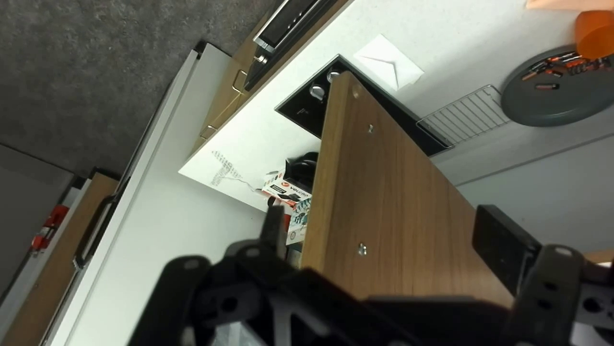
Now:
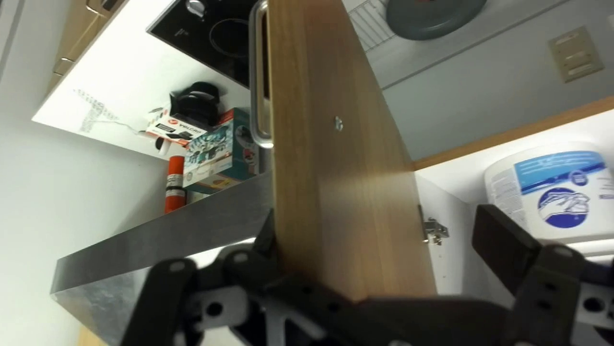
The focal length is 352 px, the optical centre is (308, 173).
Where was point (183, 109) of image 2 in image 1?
[295, 175]
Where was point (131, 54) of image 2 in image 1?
[260, 126]
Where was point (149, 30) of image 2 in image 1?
[277, 109]
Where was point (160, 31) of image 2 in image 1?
[286, 110]
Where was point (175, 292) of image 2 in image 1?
on the gripper
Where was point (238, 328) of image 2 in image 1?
on the gripper
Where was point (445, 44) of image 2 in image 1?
[571, 132]
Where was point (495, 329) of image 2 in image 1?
on the gripper
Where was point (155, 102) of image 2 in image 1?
[272, 166]
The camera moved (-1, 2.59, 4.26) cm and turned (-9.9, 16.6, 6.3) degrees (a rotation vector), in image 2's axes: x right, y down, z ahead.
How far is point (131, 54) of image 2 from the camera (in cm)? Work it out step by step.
In image 1: (260, 126)
Lens distortion: small
Without the rotation = (260, 126) rotated by (9.9, -16.6, -6.3) degrees = (135, 67)
Parallax in y = 67 - 54 = 13 px
Pixels from centre = 67 - 173 = -106 px
Depth = (focal length × move down - pixels from centre × move ahead) / parallax = (352 × 2.59 - (-106) × 4.26) / 13 = (911.68 - (-451.56)) / 13 = 1363.24 / 13 = 104.9 cm
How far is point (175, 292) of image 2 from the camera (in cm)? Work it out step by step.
In image 1: it moves with the camera, so can't triangulate
Depth ≈ 9.5 cm
